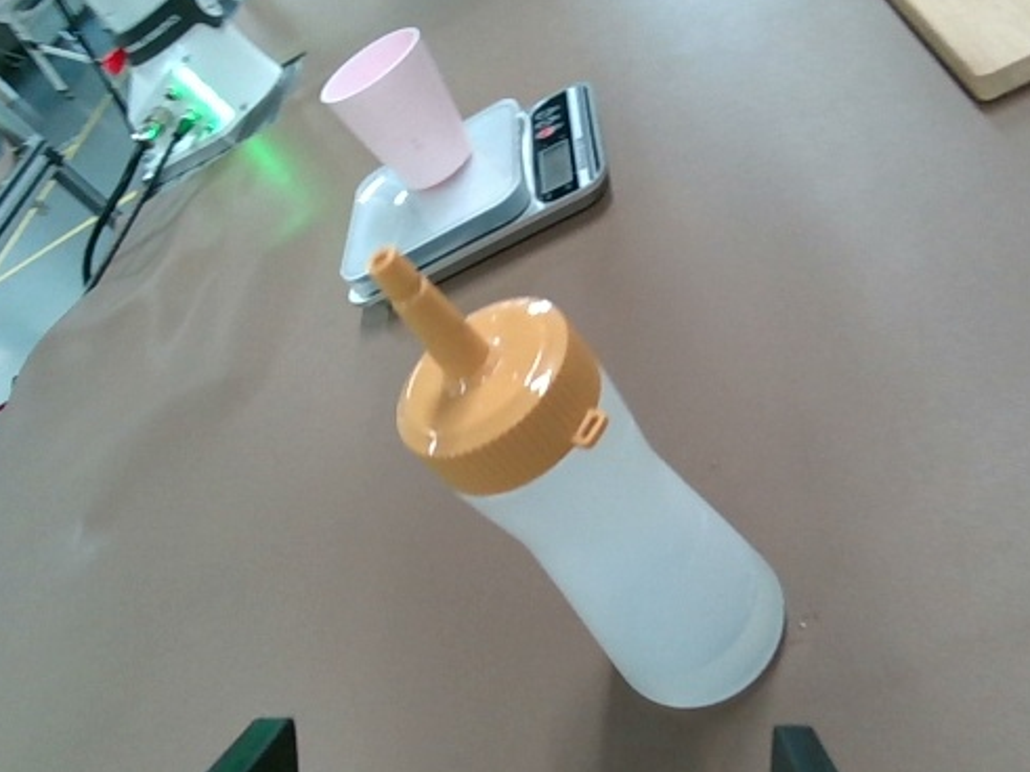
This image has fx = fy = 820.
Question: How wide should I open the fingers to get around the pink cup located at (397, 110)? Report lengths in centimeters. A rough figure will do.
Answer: 7 centimeters

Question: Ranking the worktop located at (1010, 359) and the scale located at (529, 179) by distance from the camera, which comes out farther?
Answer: the scale

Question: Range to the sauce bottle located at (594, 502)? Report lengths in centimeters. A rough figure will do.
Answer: 21 centimeters

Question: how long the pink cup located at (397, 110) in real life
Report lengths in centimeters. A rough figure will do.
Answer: 10 centimeters

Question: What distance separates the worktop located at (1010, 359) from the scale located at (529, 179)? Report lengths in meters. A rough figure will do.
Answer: 0.34 meters

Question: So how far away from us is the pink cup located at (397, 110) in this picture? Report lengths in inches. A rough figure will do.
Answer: 20 inches

